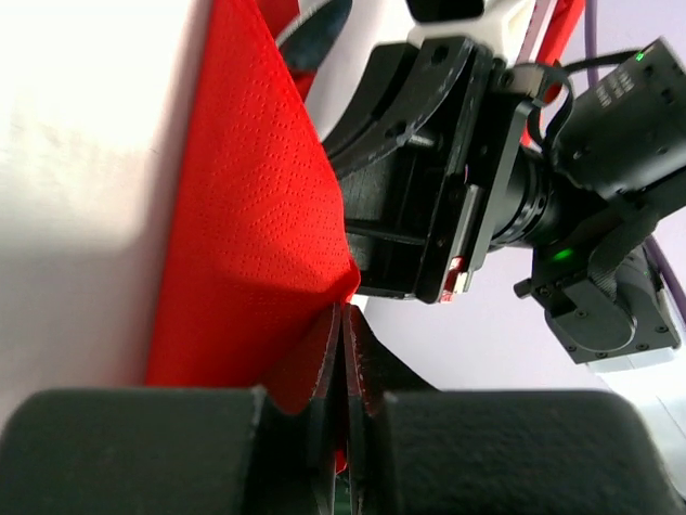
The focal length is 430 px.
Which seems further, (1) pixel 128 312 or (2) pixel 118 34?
(1) pixel 128 312

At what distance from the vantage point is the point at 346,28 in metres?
0.22

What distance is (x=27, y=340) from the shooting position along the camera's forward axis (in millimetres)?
92

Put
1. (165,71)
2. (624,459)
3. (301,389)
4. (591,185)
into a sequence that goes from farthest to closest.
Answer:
(591,185) > (165,71) > (301,389) > (624,459)

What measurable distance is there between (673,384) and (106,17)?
0.35 meters

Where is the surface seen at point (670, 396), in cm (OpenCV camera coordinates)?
(22.4, 9.5, 28.4)

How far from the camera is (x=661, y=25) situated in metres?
0.60

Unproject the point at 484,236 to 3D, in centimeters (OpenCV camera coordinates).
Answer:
(5.7, -0.8, 17.1)

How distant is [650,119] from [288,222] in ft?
0.54

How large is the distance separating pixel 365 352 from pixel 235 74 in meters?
0.08

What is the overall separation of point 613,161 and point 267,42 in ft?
0.54

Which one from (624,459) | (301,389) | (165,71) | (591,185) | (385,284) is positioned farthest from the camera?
(591,185)

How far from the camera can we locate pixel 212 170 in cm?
12.0

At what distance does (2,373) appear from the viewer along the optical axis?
0.291ft

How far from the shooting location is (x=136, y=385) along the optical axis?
137 mm

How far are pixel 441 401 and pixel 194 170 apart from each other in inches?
4.22

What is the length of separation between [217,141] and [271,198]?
21 mm

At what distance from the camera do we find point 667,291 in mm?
250

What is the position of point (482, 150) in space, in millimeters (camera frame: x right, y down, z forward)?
(56, -43, 169)

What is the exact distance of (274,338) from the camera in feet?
0.44

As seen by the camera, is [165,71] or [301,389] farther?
[165,71]

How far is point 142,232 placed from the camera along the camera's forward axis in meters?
0.12
